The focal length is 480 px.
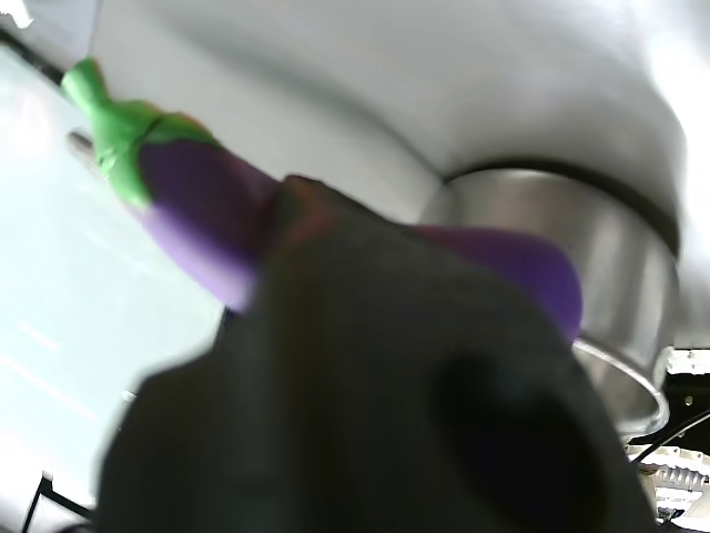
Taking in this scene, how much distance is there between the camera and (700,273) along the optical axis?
0.793ft

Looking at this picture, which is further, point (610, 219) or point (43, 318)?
point (43, 318)

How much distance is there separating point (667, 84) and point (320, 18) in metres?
0.176

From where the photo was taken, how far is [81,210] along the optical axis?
42.9 cm

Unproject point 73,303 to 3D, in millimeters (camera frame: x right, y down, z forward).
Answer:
(-292, 37, 449)

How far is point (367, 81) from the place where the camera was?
0.253 meters

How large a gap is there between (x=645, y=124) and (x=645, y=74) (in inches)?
1.21

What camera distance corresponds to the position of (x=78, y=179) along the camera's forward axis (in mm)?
422

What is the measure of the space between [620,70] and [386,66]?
0.124 m

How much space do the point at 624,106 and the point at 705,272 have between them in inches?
5.79

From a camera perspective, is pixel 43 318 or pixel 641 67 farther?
pixel 43 318

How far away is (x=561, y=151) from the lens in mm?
228

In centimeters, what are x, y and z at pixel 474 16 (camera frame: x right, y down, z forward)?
(5.7, -11.2, 17.9)

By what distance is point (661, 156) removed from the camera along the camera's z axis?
0.189m

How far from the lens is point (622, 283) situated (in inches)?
7.79

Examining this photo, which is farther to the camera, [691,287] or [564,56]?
[691,287]

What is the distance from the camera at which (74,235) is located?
16.95 inches
